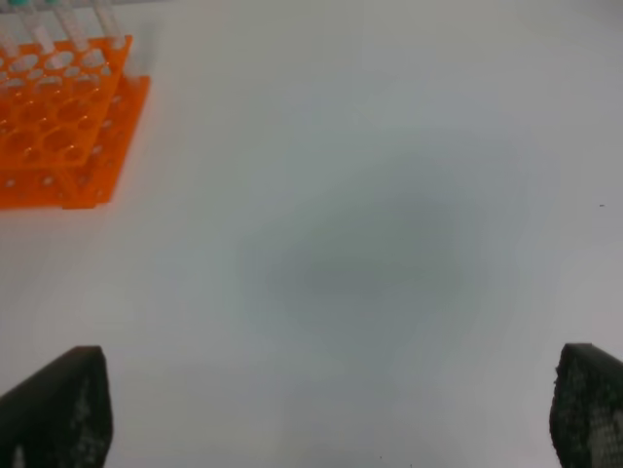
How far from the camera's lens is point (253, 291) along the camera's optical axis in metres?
0.449

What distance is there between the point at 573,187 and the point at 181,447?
357 mm

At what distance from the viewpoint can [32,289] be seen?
466 millimetres

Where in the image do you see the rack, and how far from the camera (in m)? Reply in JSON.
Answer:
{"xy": [57, 128], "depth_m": 0.493}

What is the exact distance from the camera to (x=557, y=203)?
47.6 centimetres

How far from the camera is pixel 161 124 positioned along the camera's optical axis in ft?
1.888

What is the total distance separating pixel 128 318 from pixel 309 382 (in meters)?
0.146

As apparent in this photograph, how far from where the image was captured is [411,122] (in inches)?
21.53

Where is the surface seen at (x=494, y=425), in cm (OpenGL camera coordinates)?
(11.3, -11.9, -37.4)

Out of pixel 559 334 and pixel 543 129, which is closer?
pixel 559 334

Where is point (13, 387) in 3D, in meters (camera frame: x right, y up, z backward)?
(-0.045, -0.023, -0.090)

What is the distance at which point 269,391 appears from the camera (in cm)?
39.9

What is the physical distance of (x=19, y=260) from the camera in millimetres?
484

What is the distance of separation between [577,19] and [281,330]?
1.517ft

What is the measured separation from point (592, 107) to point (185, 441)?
0.443 m

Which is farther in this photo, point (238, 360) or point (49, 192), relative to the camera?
point (49, 192)

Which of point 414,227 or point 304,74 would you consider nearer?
point 414,227

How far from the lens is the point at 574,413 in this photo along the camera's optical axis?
11.5 cm
